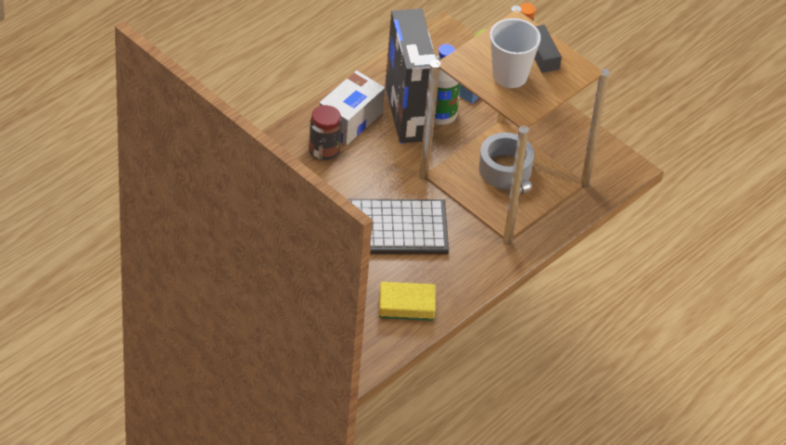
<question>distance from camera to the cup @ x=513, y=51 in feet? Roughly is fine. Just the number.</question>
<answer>15</answer>
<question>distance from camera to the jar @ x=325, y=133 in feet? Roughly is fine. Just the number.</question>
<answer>16</answer>
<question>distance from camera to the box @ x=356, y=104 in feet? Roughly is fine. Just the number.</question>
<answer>16</answer>
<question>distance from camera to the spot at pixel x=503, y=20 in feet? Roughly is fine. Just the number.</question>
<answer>15</answer>
